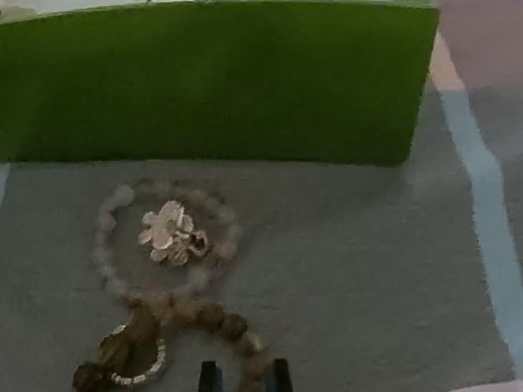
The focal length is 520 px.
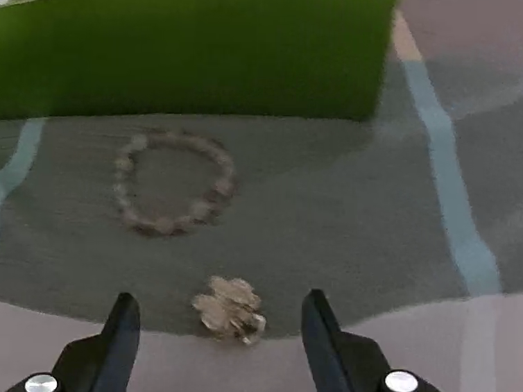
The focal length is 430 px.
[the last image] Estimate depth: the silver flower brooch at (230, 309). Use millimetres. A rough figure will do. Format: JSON {"answer_mm": 147}
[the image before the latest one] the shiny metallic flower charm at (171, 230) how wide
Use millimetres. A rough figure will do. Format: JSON {"answer_mm": 19}
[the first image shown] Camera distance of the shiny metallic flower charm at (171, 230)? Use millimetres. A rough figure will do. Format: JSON {"answer_mm": 174}
